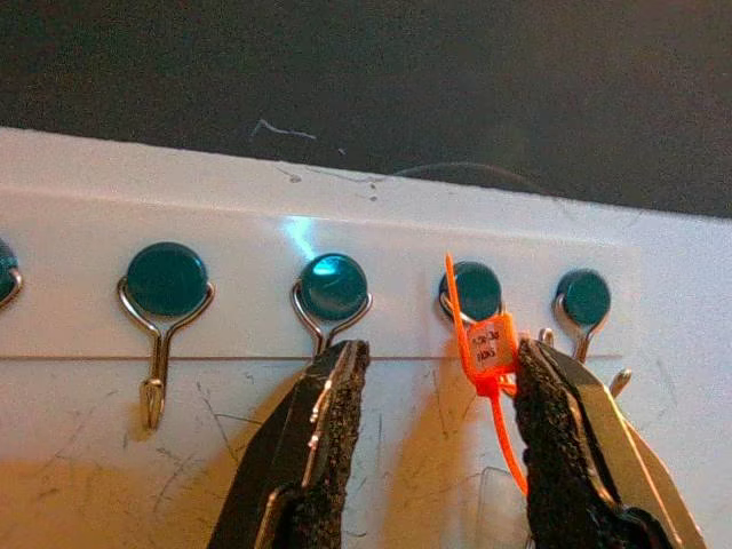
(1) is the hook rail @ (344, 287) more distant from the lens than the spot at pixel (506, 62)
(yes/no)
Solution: no
